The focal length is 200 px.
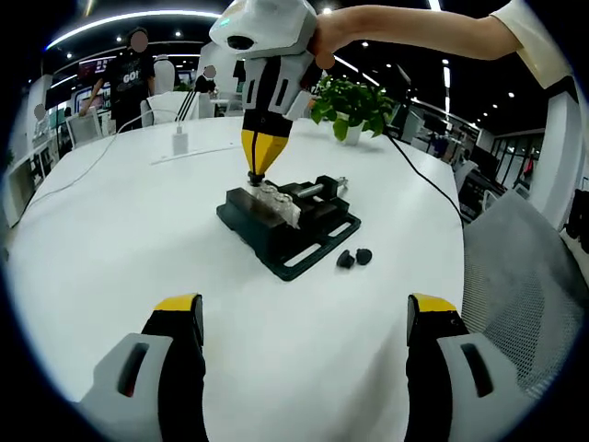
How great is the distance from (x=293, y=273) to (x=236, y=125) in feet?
2.590

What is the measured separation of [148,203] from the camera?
22.2 cm

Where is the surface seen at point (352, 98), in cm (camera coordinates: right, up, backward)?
(19.3, 44.7, -63.5)

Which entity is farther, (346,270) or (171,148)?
(171,148)

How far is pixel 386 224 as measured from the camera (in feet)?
0.964

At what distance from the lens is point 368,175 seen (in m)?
0.490

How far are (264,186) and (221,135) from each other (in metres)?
0.495

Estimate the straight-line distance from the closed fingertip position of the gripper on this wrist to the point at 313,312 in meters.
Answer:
0.041

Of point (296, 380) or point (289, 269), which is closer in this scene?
point (296, 380)

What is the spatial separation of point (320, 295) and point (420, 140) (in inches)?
190.25

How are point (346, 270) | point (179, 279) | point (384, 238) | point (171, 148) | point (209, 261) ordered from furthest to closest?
point (171, 148) → point (384, 238) → point (346, 270) → point (209, 261) → point (179, 279)

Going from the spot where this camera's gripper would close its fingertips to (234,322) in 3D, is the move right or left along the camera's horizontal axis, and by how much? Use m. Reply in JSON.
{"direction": "left", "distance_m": 0.055}

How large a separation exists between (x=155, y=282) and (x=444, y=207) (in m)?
0.612

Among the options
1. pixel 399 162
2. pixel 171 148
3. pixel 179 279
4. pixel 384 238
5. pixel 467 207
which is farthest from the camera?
pixel 467 207

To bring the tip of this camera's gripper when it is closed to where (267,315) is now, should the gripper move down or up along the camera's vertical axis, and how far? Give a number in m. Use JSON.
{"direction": "down", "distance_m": 0.021}

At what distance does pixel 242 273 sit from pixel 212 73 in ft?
13.140

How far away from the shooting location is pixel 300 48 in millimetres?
116

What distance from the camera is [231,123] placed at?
2.615ft

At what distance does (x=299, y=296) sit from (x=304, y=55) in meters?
0.208

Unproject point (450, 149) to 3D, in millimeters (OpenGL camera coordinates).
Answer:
(3443, 1524, -3347)

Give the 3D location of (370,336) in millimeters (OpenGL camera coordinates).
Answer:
(58, -102, -135)

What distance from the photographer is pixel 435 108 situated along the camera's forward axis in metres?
3.904

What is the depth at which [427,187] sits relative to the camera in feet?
1.815

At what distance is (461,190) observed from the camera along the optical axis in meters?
2.161

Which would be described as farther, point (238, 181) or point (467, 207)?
point (467, 207)

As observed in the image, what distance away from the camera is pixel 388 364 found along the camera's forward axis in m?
0.112

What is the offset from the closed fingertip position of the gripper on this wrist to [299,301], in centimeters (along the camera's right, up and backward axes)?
(-0.5, -1.6, -4.1)
